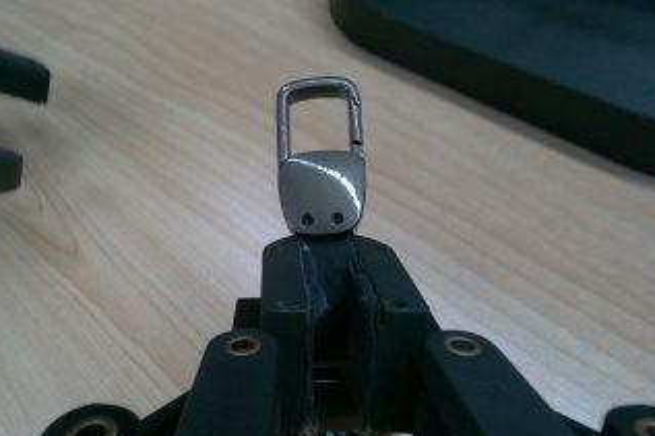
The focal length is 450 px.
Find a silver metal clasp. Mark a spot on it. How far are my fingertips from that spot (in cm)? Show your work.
Where the fingertips would meet: at (321, 273), depth ≈ 11.2 cm
Silver metal clasp: at (321, 176), depth ≈ 9.3 cm
Forward = object depth - fingertip depth = 9.3 - 11.2 = -1.9 cm
Right of the fingertips ≈ -0.2 cm
Down from the fingertips ≈ -2.1 cm
Straight-line distance = √(forward² + right² + down²) = √((-1.9)² + (-0.2)² + (-2.1)²) = 2.8 cm
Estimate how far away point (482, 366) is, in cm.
6.5
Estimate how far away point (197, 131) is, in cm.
26.2
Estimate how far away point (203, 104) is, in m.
0.27
